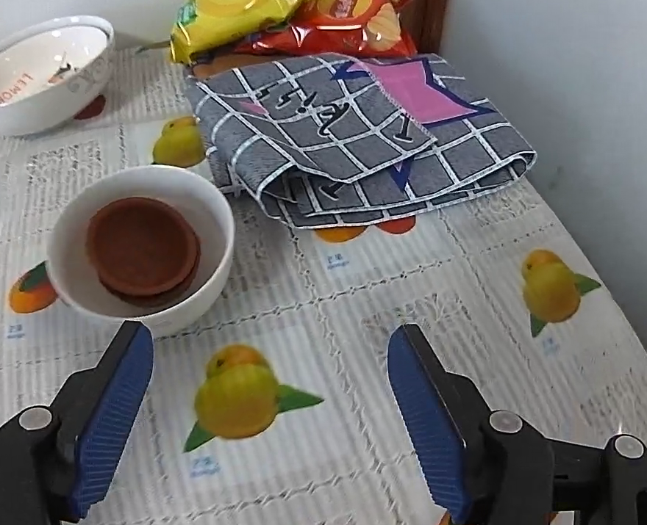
Prompt: Guess how far the brown bowls seen at 145,247 is from the lens.
Response: about 269 mm

Prompt: How far into the scene is the white bowl seen at 215,222, counting from the camera?
Response: about 287 mm

Prompt: Work out how far the spot at pixel 276,390 is from the camera's viewpoint.
Response: about 272 mm

Prompt: Looking at this photo, what's the depth of the spot at pixel 358,205?
Response: about 334 mm

Prompt: Which lies at the greater depth: the spot at pixel 138,504 or the spot at pixel 65,312?
Response: the spot at pixel 65,312

Prompt: What depth does the camera see the spot at pixel 206,324 at?
Response: about 295 mm

Prompt: Give the depth of the spot at pixel 28,100 relative to the camera.
Response: about 329 mm

